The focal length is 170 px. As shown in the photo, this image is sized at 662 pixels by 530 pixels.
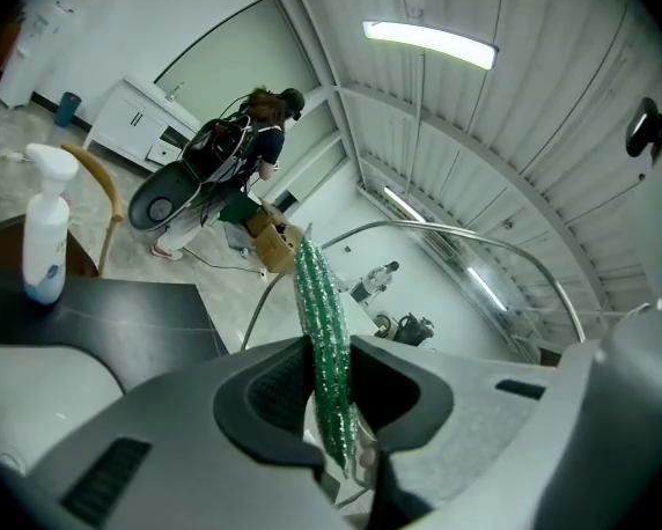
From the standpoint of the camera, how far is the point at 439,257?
398.4 centimetres

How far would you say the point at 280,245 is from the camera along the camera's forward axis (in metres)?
2.394

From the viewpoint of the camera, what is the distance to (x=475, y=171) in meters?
1.689

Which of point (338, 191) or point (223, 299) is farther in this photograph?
point (338, 191)

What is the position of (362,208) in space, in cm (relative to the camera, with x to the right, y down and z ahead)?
(90.7, -158.9, 473.6)

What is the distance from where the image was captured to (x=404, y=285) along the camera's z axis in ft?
14.148

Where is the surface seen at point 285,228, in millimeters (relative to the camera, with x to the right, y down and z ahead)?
(-755, -599, 2776)

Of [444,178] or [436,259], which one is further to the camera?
[436,259]

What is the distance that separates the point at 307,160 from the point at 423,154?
2.126 meters

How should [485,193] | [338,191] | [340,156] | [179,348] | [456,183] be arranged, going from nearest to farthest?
[179,348], [485,193], [456,183], [340,156], [338,191]

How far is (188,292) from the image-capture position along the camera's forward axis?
289mm

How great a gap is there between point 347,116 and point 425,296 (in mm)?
4403

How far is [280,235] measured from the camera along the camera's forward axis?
2531 mm

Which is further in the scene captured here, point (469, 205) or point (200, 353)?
point (469, 205)

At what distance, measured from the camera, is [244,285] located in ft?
5.614

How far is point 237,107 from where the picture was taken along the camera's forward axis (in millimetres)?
1646

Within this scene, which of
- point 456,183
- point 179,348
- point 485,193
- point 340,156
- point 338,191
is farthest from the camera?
point 338,191

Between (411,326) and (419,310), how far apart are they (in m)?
3.182

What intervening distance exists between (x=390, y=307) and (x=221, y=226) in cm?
410.7

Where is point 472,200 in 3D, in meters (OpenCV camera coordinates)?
(2.149, -0.936, 2.106)

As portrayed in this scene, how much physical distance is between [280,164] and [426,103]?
2577 mm

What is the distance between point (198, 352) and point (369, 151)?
4329 mm

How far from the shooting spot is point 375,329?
208.4 cm
